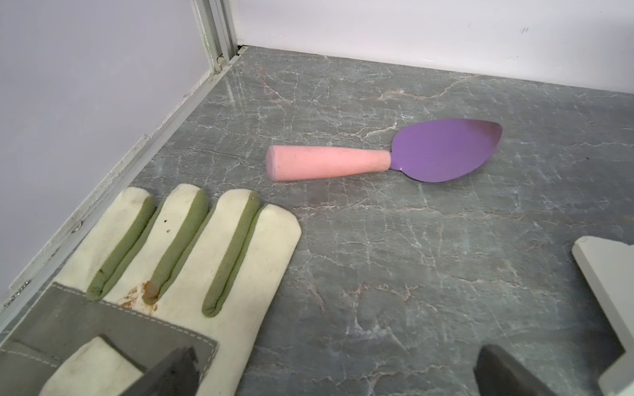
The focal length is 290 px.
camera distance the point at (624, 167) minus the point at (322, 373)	4 in
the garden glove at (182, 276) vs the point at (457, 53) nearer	the garden glove at (182, 276)
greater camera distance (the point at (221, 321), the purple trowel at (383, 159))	the purple trowel at (383, 159)
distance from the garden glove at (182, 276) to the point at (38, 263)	6 in
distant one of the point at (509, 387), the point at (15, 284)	the point at (15, 284)
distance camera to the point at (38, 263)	10 in
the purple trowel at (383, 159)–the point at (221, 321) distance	7 in
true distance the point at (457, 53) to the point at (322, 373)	16 in
